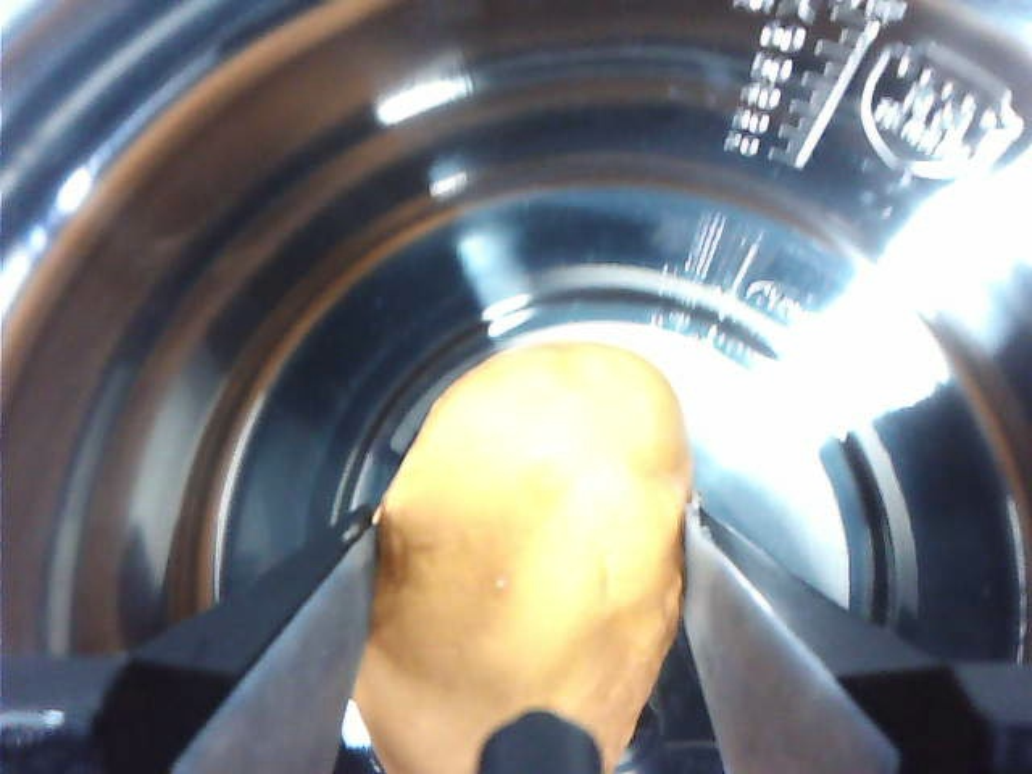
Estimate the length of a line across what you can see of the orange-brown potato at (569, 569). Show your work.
Real size: about 5.5 cm
Endpoints: (380, 542), (682, 585)
Size in the image = sqrt((682 - 380)^2 + (585 - 542)^2) = 305 px
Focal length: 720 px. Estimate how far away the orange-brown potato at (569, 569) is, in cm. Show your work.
Depth = focal length * real size / size in the image = 720 * 5.5 / 305 = 13.0 cm
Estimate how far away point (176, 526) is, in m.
0.153
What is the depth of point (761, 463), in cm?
19.4
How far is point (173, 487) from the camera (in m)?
0.152
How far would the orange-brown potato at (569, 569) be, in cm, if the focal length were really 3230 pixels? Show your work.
Depth = focal length * real size / size in the image = 3230 * 5.5 / 305 = 58.2 cm
